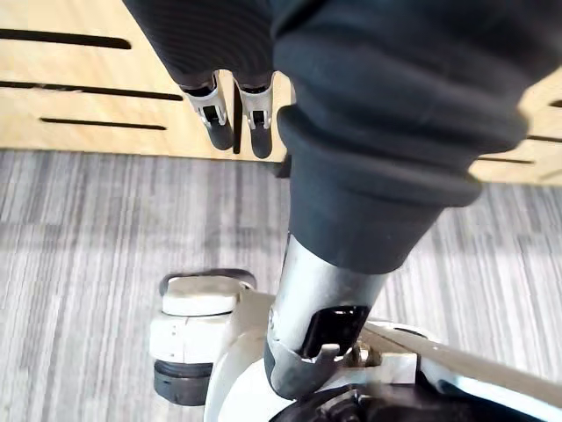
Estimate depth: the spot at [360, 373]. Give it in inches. 3.7
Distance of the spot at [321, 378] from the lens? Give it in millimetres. 92
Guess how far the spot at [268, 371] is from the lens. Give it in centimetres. 10.3
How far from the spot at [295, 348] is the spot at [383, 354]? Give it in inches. 1.3
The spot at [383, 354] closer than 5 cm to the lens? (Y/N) N.
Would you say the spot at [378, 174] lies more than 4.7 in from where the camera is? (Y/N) N.
